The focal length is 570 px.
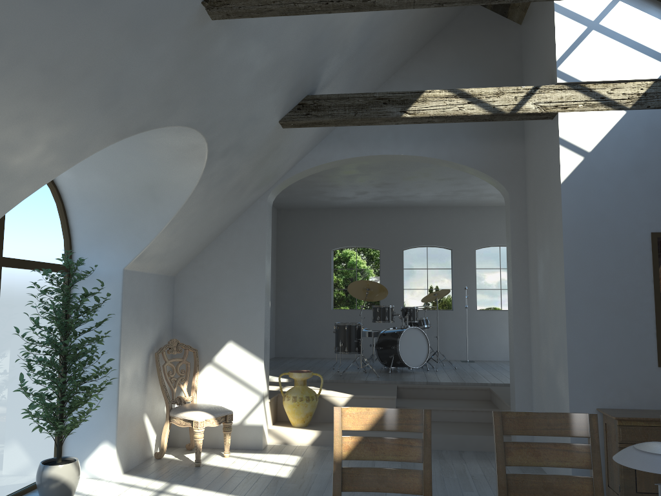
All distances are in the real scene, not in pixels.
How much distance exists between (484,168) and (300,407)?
3.24m

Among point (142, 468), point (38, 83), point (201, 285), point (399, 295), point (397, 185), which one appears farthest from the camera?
point (399, 295)

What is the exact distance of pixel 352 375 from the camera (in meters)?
8.25

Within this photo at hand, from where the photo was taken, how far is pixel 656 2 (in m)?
4.71

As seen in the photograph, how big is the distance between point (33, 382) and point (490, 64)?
5338mm

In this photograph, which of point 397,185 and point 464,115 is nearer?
point 464,115

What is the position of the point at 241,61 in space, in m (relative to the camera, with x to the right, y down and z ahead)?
(-0.60, -1.24, 3.81)

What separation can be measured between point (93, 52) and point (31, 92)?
0.35 m

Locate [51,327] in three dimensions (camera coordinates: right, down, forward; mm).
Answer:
(-2162, 612, 4432)

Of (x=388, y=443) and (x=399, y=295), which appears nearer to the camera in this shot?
(x=388, y=443)

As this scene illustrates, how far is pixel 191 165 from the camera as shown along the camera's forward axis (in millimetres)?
4657

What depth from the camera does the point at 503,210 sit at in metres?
11.0

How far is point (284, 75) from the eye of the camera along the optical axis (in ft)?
14.5

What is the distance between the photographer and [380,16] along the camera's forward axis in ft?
15.8

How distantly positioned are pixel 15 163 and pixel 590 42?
4369 millimetres

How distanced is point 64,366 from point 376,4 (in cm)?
348

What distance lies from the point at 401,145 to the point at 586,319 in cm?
264

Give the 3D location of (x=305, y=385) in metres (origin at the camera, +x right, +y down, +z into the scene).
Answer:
(-0.29, 1.55, 6.43)

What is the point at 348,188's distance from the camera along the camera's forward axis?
31.2 feet

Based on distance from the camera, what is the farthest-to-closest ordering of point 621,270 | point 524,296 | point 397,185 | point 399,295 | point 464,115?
1. point 399,295
2. point 397,185
3. point 524,296
4. point 464,115
5. point 621,270

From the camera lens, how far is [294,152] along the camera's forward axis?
590 centimetres

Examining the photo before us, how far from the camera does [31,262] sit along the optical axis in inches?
183
